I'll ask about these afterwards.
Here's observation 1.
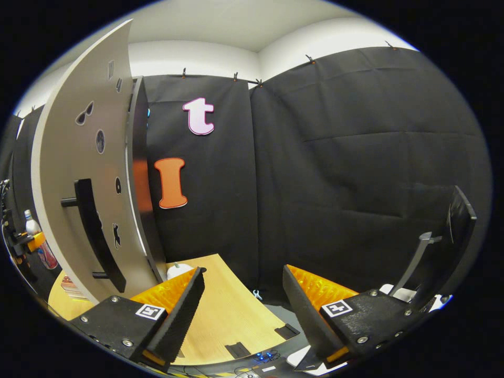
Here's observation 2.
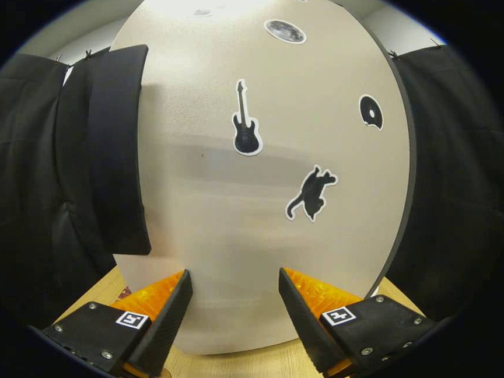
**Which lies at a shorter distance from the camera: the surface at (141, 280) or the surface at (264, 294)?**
the surface at (141, 280)

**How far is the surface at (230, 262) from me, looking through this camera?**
152 mm

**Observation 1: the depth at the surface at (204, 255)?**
980 mm

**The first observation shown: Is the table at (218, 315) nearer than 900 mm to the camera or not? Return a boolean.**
true

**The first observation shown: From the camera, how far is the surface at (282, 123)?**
938 mm

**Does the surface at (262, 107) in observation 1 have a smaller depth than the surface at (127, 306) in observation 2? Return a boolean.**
false

